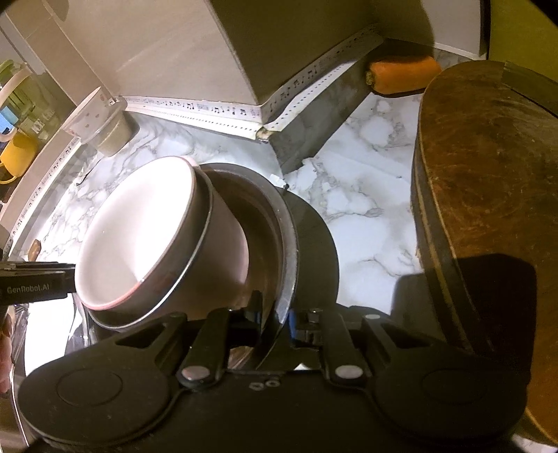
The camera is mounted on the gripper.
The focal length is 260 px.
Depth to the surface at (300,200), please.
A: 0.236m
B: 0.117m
A: 0.236m
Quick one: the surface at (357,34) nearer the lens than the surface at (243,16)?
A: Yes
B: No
B: No
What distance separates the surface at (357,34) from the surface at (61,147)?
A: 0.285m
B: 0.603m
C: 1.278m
B: 0.603m
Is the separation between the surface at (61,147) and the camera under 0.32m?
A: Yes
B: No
B: No
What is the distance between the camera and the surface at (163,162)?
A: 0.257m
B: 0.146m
B: 0.146m
